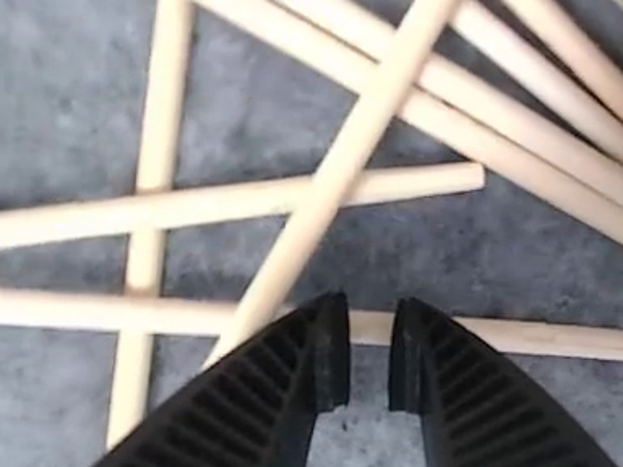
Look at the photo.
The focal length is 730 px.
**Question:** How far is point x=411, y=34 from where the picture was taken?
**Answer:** 11.2 cm

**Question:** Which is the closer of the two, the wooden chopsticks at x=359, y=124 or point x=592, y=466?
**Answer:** point x=592, y=466

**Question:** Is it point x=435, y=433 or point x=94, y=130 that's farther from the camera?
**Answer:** point x=94, y=130

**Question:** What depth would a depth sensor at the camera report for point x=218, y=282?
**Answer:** 12.9 cm

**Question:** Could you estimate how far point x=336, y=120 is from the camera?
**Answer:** 12.2 cm

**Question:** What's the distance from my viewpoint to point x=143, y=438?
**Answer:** 9.3 cm

